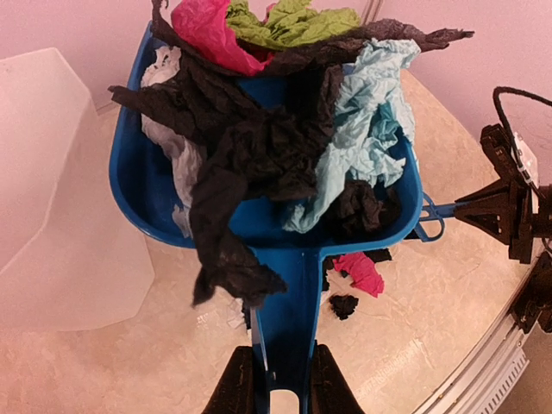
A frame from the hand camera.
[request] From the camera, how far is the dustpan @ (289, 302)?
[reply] That's 8.6 cm.
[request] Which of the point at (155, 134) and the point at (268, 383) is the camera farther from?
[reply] I'd go with the point at (155, 134).
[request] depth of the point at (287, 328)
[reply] It's roughly 8.4 cm from the lens.
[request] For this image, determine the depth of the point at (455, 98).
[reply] The depth is 64.8 cm.
